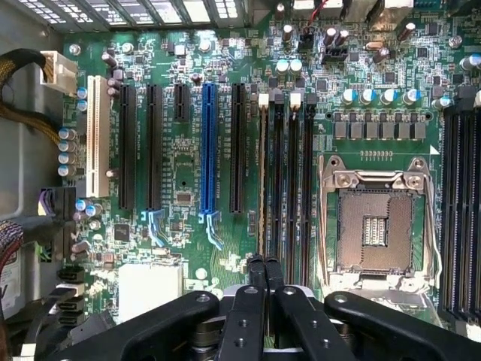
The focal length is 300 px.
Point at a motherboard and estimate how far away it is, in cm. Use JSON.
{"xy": [284, 138], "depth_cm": 20.8}
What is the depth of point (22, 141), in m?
0.197
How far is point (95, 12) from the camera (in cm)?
19.7
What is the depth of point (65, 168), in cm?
21.5
